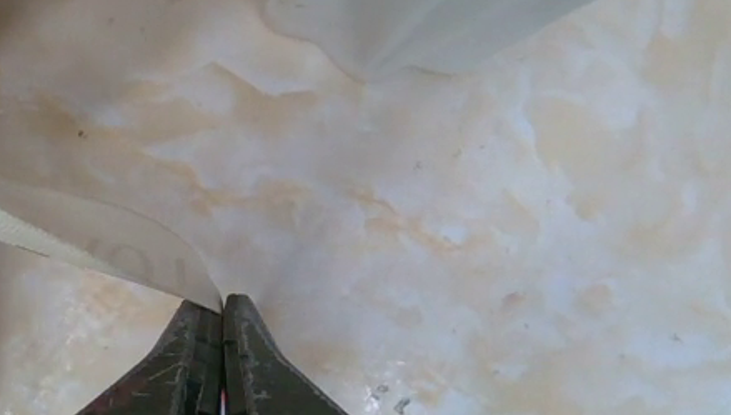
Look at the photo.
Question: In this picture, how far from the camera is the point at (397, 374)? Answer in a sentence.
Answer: From where the picture was taken, the point at (397, 374) is about 189 mm away.

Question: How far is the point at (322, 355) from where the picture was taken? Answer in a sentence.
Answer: Along the camera's viewing axis, the point at (322, 355) is 185 mm out.

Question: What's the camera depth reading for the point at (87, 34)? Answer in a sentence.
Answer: The distance from the camera to the point at (87, 34) is 171 mm.

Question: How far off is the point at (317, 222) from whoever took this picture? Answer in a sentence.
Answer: The point at (317, 222) sits 184 mm from the camera.

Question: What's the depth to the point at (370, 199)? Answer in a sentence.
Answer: The estimated depth of the point at (370, 199) from the camera is 187 mm.

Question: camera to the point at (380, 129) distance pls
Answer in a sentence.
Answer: The point at (380, 129) has a depth from the camera of 187 mm.

